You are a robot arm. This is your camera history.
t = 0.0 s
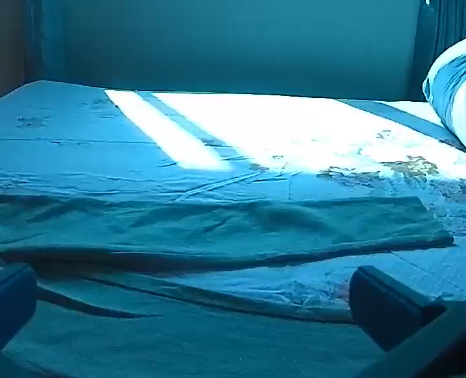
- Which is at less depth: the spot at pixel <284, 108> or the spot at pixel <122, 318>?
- The spot at pixel <122, 318> is nearer.
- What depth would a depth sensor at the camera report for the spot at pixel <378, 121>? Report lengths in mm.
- 1292 millimeters.
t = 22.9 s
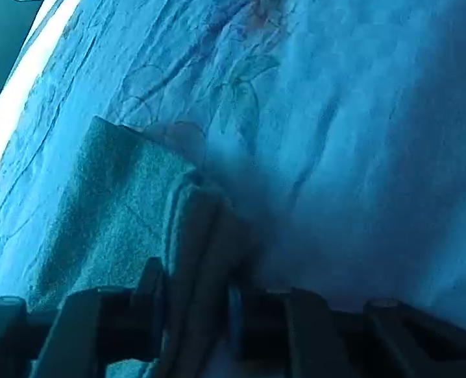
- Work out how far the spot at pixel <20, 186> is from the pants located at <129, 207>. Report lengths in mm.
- Around 319 millimeters, point to point.
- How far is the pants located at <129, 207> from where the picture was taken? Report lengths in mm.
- About 188 millimeters from the camera.
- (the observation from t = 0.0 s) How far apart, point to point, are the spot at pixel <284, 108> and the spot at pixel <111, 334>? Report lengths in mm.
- ~1014 millimeters
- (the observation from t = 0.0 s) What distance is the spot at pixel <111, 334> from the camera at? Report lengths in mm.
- Close to 475 millimeters.
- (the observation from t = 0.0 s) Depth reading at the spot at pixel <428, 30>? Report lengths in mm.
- Estimated at 1823 millimeters.
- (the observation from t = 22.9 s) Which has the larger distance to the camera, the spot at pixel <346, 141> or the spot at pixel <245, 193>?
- That would be the spot at pixel <245, 193>.
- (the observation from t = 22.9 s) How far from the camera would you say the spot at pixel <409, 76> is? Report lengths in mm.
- It's about 118 millimeters away.
